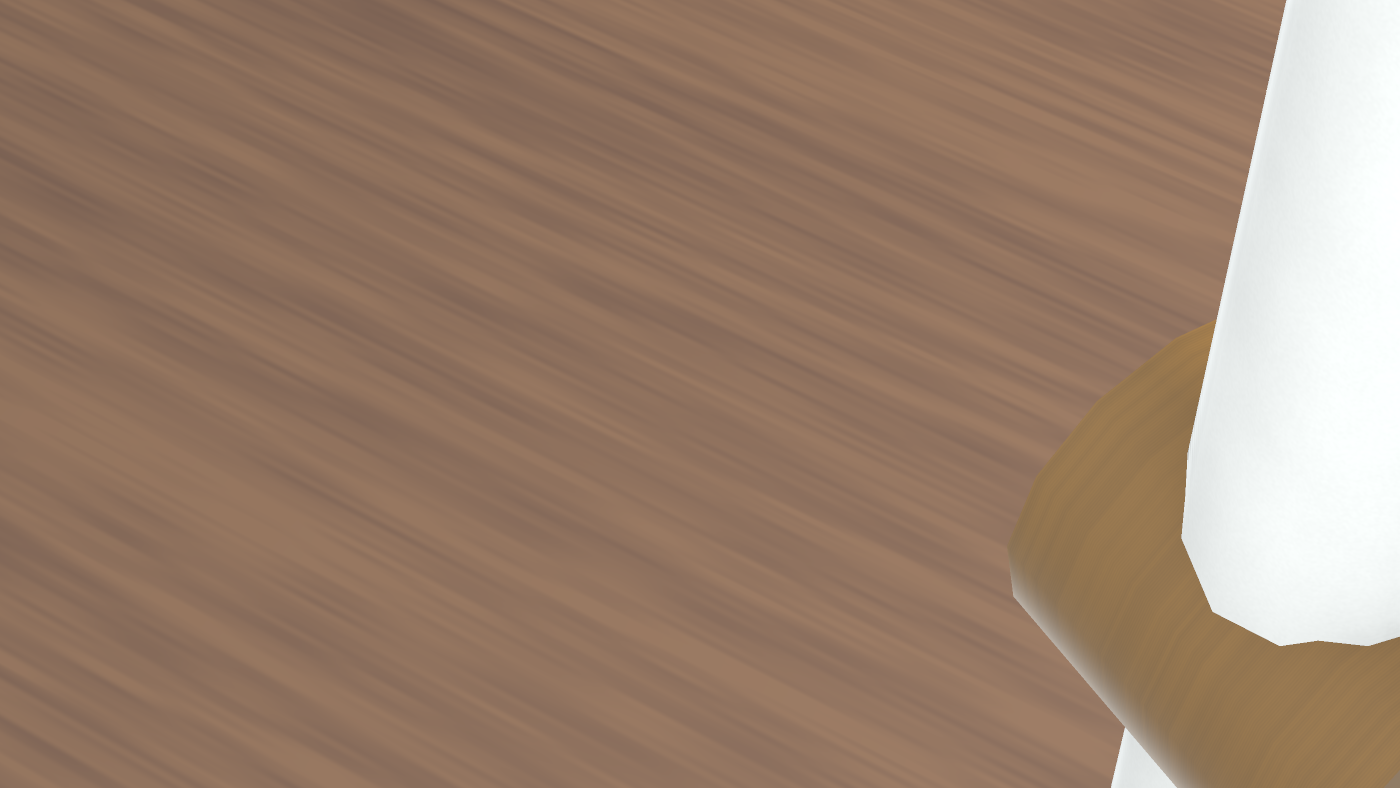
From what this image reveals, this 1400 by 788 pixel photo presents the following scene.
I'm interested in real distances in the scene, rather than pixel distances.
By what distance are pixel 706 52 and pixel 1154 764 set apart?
35.5 centimetres

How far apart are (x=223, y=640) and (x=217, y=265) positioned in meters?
0.120

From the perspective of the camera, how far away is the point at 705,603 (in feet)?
2.375

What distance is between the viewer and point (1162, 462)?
0.510m

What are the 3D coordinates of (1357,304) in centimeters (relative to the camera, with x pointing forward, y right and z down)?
(43.3, 9.2, -1.3)

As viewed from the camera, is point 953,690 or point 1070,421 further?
point 1070,421

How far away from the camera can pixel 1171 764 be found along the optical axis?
1.702 feet

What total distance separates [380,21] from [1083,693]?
0.934ft

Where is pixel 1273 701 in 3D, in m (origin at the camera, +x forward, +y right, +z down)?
(0.491, 0.091, 0.049)

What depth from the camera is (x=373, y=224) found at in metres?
0.802

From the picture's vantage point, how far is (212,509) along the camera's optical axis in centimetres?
73.8

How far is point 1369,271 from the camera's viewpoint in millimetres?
427

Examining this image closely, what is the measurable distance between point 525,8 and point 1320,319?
451mm

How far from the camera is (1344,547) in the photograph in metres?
0.469

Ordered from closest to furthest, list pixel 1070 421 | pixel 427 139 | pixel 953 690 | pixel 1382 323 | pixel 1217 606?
pixel 1382 323 < pixel 1217 606 < pixel 953 690 < pixel 1070 421 < pixel 427 139

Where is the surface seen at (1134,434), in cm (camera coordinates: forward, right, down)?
(51.4, 7.2, 0.7)

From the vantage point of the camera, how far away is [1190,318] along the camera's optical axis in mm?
790

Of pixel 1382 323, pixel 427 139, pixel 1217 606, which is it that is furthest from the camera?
pixel 427 139

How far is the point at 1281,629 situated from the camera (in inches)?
19.22

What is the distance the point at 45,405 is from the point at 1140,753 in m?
0.324

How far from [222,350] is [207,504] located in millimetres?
50
